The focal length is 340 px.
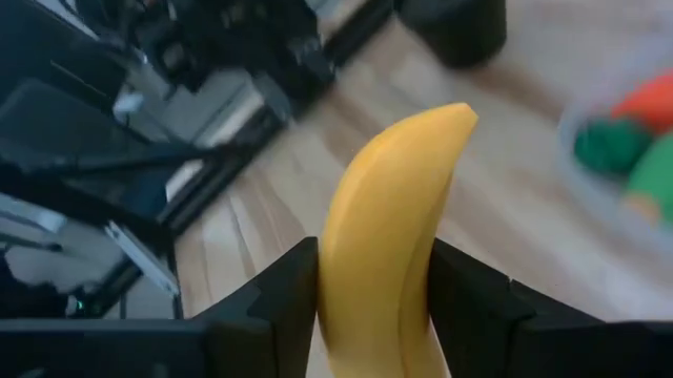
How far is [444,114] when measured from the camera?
89 mm

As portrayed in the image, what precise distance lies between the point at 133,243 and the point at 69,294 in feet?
0.732

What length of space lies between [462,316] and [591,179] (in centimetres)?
27.3

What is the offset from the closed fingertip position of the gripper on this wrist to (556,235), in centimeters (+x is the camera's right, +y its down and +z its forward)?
(16.7, 1.7, 16.5)

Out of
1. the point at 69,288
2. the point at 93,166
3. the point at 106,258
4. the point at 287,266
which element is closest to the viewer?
the point at 287,266

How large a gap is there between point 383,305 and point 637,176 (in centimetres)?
23.1

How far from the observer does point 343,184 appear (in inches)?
3.67

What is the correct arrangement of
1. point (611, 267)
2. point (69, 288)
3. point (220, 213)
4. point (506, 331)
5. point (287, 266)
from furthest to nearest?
point (69, 288)
point (220, 213)
point (611, 267)
point (287, 266)
point (506, 331)

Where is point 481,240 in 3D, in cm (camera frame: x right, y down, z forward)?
(12.9, 4.5, 30.7)

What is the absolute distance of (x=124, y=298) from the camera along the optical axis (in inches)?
24.34

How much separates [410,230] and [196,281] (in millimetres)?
509

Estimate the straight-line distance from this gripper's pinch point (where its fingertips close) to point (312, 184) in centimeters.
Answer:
36.6

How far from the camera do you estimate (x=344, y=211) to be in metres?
0.088

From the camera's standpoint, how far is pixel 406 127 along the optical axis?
0.090 metres

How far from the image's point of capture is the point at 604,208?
0.264 meters

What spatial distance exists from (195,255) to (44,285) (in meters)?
0.299

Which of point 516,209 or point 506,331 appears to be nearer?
point 506,331

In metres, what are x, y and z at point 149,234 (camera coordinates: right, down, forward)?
(-0.319, 0.073, 0.577)

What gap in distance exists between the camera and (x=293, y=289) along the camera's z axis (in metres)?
0.072

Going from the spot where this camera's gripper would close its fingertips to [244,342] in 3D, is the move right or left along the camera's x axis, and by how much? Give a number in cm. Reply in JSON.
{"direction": "left", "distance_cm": 2.3}

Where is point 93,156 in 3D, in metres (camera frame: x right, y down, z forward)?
(-0.350, -0.050, 0.484)

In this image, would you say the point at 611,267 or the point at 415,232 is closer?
the point at 415,232

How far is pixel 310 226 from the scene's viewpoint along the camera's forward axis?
435 mm

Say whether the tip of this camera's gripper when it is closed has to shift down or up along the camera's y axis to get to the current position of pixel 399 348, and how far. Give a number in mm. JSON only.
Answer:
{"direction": "down", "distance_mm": 22}

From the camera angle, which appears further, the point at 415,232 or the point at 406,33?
the point at 406,33

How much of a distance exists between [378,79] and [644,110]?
1.041 feet

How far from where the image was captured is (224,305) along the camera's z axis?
0.064 meters
